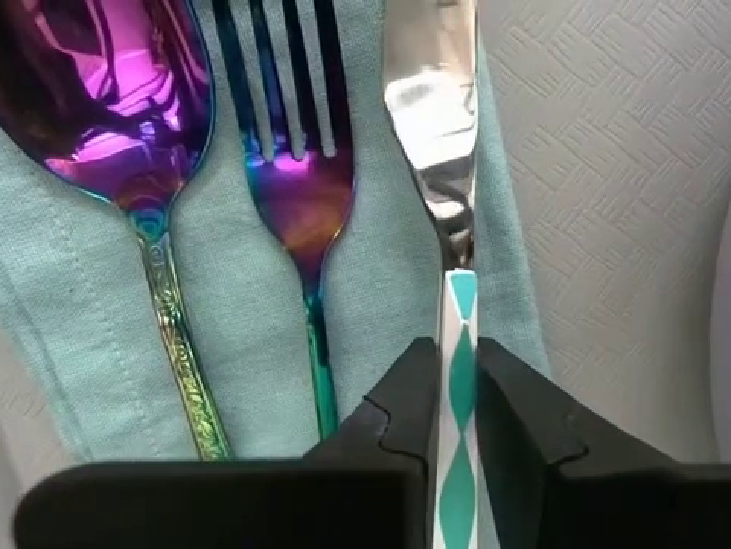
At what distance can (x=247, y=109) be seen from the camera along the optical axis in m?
0.110

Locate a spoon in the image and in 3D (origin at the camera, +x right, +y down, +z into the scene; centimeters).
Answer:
(93,92), at (-5.6, -3.8, 10.8)

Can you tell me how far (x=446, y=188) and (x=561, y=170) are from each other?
0.040m

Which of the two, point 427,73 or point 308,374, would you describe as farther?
point 308,374

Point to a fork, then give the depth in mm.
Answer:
(291, 153), 112 mm

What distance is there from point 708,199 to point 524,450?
9.5 cm

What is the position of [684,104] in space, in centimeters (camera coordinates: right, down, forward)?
(8.1, -4.3, 11.7)

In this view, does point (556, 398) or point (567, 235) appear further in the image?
point (567, 235)

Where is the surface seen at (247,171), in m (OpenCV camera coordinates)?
(-0.026, -0.023, 0.113)

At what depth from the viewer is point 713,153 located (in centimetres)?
11.8

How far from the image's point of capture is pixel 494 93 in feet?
0.385

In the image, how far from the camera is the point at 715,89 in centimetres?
11.6

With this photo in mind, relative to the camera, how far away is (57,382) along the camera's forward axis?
0.128 meters

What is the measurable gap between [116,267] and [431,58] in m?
0.085

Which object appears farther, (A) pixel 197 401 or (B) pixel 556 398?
(A) pixel 197 401

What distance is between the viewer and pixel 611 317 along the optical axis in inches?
5.02

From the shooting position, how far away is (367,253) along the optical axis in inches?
4.82

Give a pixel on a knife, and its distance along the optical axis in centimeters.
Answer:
(436, 122), 10.0 centimeters

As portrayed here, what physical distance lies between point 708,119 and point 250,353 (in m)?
0.131

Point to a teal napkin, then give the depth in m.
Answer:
(63,305), 0.124 m

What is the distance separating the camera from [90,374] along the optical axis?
128mm
